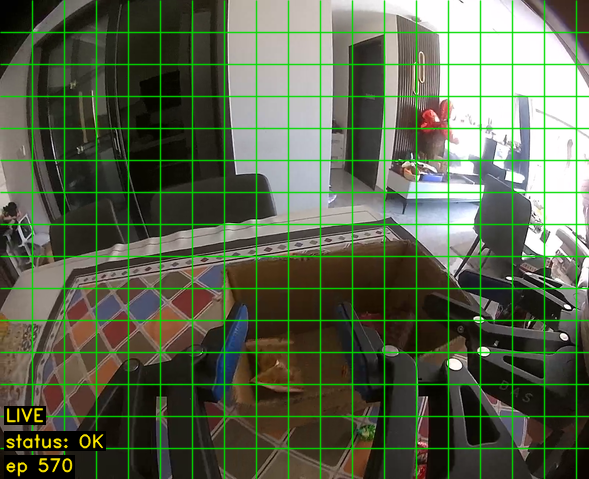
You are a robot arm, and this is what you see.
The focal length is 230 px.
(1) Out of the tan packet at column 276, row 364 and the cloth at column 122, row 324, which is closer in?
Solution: tan packet
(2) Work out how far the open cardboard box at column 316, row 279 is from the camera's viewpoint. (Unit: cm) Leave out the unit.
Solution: 26.7
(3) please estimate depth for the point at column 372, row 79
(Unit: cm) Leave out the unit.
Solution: 221.9
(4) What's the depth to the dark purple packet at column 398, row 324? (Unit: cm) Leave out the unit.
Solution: 27.0
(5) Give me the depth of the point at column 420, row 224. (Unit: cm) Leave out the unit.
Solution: 208.4
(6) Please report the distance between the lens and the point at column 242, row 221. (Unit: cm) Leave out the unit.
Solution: 62.9
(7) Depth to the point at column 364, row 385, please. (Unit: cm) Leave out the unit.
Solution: 6.6
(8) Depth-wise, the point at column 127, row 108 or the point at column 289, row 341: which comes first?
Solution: point at column 289, row 341
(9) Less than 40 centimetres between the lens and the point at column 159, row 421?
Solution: Yes.
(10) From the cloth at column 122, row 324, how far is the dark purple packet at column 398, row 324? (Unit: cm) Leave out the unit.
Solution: 47.1
